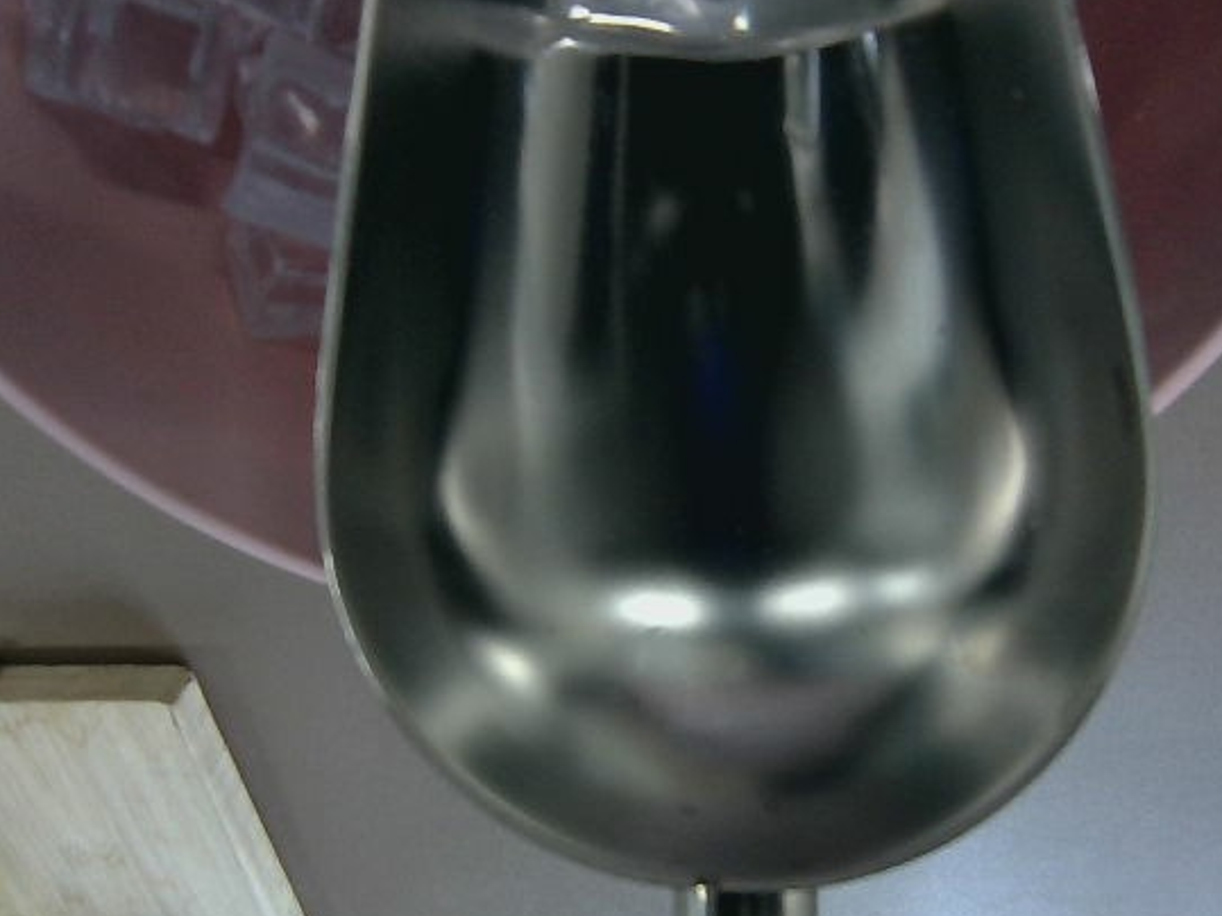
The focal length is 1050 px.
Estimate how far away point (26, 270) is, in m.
0.157
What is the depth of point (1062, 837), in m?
0.346
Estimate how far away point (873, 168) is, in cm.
13.7
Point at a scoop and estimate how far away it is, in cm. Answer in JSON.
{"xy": [733, 463], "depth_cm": 13.6}
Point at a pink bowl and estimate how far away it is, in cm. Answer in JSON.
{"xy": [1211, 116], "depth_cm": 15.2}
